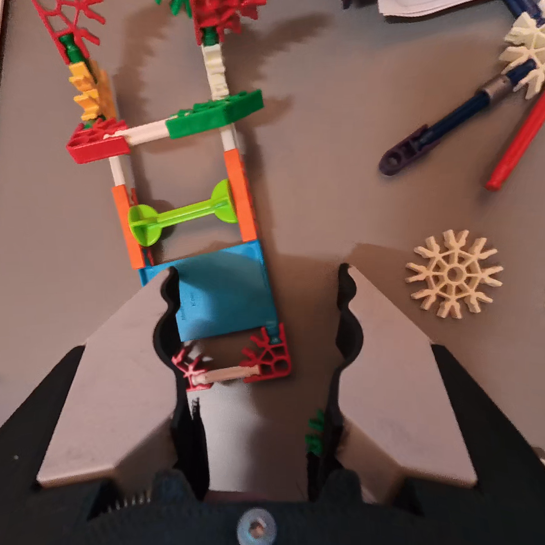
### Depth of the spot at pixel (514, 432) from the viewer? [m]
around 0.066m

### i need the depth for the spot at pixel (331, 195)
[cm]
around 15.6cm

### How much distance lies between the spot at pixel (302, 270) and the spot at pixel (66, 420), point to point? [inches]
around 4.4in

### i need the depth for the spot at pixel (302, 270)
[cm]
around 15.6cm

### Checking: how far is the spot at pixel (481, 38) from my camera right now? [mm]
around 154mm

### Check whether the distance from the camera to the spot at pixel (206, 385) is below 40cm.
yep

